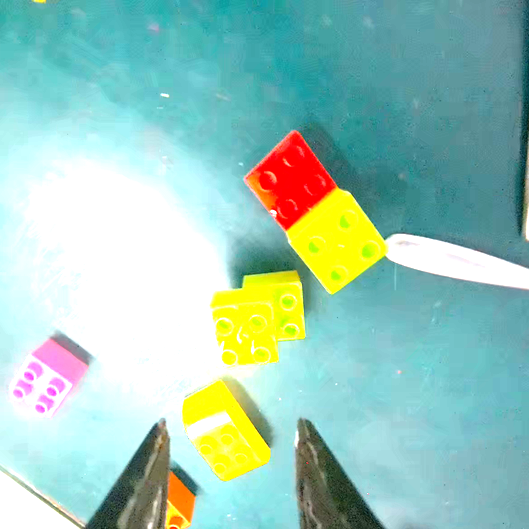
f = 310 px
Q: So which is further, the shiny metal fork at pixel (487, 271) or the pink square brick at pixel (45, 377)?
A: The pink square brick, by depth.
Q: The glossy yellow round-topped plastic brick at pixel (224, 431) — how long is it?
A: That's around 0.059 metres.
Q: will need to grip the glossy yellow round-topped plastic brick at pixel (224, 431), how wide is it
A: Roughly 0.037 metres.
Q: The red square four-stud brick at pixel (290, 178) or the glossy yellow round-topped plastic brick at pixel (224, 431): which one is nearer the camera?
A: Closer: the red square four-stud brick
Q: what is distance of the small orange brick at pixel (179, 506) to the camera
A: About 0.215 metres.
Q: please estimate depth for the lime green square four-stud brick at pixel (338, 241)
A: About 0.131 metres.
